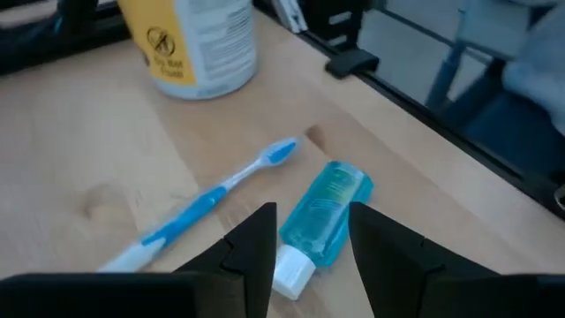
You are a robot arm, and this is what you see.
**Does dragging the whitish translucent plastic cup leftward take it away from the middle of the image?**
Yes.

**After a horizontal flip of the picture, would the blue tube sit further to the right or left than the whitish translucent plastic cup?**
Left.

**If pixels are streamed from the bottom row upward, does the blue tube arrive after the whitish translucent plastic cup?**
No.

